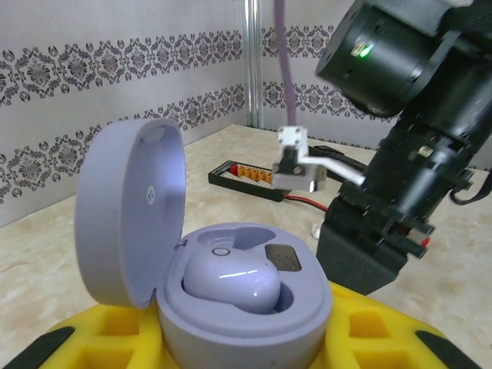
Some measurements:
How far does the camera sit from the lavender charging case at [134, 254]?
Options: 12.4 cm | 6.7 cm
6.7 cm
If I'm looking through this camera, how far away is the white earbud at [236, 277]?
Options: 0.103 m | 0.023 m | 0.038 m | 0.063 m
0.063 m
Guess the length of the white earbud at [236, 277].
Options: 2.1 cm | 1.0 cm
2.1 cm
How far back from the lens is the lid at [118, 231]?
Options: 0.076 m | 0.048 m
0.048 m
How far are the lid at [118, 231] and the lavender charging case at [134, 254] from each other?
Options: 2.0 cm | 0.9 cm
2.0 cm
